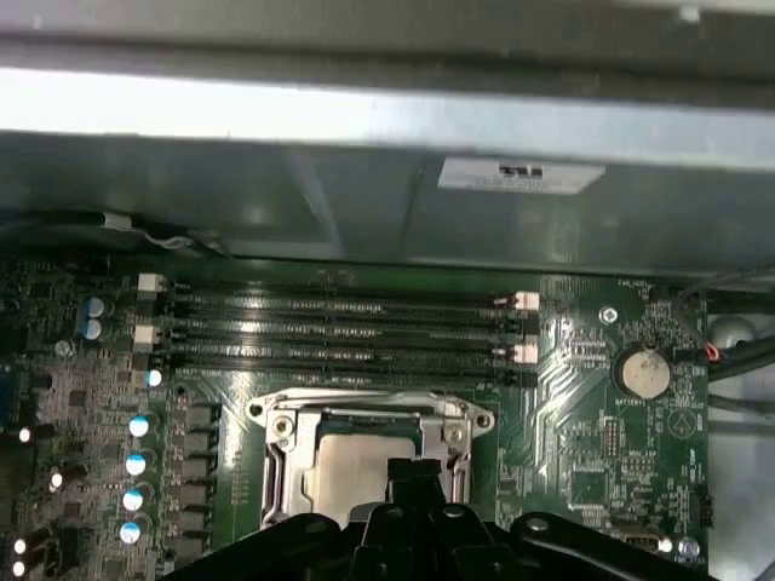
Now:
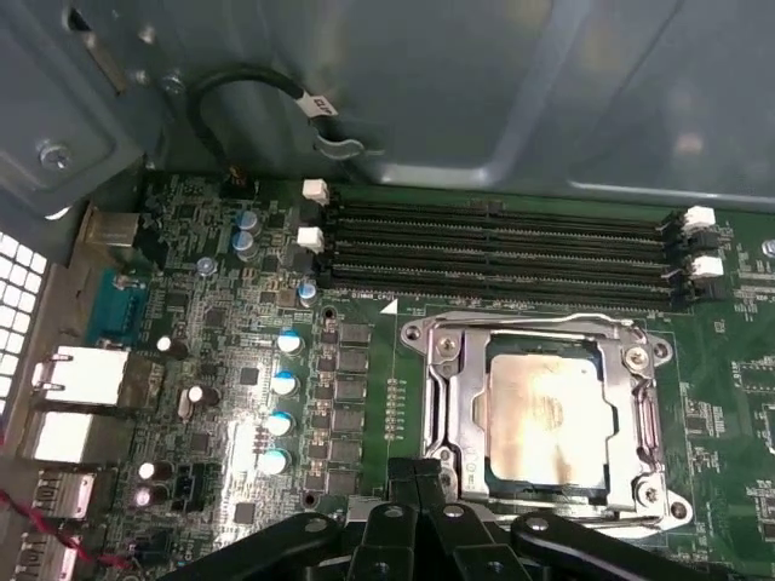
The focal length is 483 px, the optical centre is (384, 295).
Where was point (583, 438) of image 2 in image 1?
hidden
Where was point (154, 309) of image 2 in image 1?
[21, 390]
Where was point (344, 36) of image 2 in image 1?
[113, 197]
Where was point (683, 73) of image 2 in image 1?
[458, 224]
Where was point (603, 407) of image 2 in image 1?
hidden
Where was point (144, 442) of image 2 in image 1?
[24, 511]
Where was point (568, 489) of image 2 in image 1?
hidden
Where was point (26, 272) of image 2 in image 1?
out of view
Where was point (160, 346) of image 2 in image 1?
[22, 437]
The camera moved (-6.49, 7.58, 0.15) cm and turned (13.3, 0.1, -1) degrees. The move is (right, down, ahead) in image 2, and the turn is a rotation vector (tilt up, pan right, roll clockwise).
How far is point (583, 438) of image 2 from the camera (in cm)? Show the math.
Match in image 1: hidden, so can't triangulate
Depth: about 16.3 cm
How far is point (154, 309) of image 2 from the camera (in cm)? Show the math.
Match in image 1: (21, 390)
Lens distortion: small
Corrected for the turn = (21, 390) rotated by (-13.3, -0.1, 1) degrees = (-11, 507)
Shift in y = 507 - 309 = 198 px
Pixels from centre = 507 - 295 = 212 px
Depth = (focal length * move down - pixels from centre * move ahead) / shift = (483 * 7.58 - 212 * 0.15) / 198 = (3661.14 - 31.8) / 198 = 3629.34 / 198 = 18.3 cm
